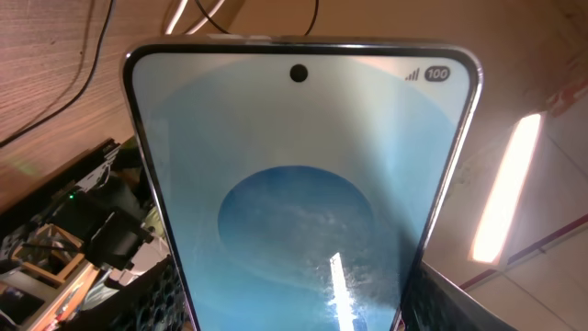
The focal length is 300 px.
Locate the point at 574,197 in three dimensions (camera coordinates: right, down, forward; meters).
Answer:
(2.220, 0.242, 2.335)

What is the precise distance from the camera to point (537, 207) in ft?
8.09

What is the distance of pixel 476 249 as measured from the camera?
7.581 ft

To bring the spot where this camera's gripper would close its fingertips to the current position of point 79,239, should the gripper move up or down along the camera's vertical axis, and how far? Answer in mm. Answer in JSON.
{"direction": "down", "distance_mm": 86}

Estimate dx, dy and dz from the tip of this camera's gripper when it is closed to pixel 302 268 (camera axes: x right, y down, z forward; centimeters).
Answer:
(0.3, -0.5, -1.3)

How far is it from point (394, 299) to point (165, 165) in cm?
7.4

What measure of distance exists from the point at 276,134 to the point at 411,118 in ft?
0.09

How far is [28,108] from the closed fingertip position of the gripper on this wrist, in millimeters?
339

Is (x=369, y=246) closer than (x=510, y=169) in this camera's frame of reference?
Yes

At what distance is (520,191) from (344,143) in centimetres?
274.4

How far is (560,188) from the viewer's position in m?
2.40

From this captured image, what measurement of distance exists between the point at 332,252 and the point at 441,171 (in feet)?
0.11

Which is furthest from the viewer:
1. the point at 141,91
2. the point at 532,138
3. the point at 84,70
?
the point at 532,138

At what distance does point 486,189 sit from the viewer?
106.18 inches

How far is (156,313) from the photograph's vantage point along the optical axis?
7.6cm

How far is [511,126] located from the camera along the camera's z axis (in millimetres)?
858

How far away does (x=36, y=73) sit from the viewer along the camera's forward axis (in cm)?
27.0

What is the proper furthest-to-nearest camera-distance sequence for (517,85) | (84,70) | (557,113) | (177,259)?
(557,113) > (517,85) > (84,70) > (177,259)

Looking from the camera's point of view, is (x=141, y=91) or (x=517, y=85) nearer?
(x=141, y=91)

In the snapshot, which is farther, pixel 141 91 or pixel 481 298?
pixel 481 298

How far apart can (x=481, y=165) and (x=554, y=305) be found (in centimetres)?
120.6

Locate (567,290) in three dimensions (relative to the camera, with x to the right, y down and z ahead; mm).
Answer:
(2080, 941, 2250)

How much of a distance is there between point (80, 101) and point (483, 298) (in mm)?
3141

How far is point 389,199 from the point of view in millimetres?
71

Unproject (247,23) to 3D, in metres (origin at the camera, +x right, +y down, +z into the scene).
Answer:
(-0.124, -0.377, 0.780)

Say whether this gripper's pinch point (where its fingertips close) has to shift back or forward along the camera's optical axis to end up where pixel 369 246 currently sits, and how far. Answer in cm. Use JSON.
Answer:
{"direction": "back", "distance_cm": 1.7}

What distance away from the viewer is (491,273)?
256.6cm
